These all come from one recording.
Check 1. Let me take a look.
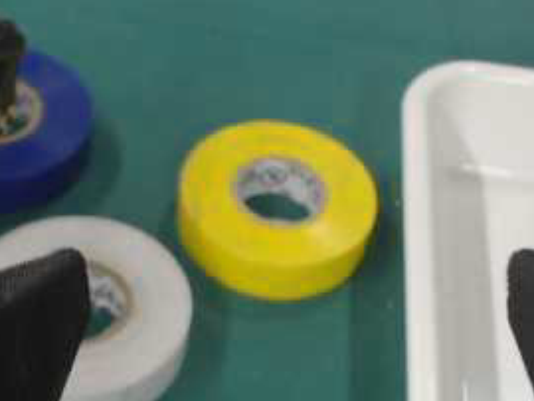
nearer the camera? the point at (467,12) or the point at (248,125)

The point at (248,125)

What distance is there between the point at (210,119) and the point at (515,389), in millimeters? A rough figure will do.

163 millimetres

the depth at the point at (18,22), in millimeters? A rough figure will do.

536 millimetres

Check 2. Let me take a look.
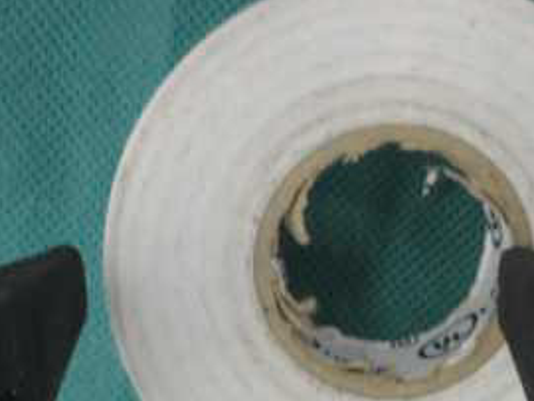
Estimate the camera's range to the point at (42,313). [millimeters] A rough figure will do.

138 millimetres

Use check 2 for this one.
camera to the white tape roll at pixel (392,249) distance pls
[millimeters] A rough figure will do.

180 millimetres

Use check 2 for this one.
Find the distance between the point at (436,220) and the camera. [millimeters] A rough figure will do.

179 millimetres

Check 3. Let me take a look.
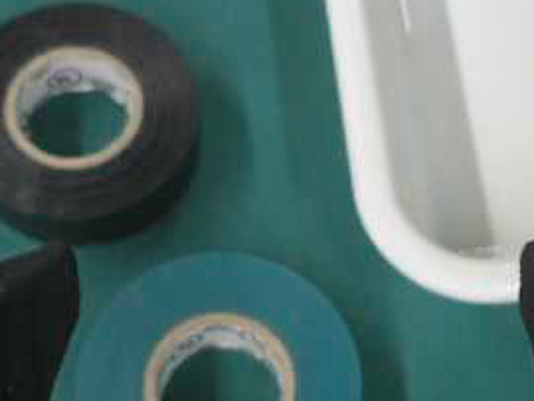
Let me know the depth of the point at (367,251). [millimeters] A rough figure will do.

348 millimetres

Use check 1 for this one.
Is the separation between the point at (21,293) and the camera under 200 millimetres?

Yes

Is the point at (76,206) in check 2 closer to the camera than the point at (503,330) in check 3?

Yes

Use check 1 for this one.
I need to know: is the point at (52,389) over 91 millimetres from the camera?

Yes

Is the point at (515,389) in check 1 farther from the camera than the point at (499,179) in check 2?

Yes

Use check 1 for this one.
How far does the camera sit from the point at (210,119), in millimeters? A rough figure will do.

513 millimetres

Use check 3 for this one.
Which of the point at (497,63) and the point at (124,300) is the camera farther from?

The point at (497,63)

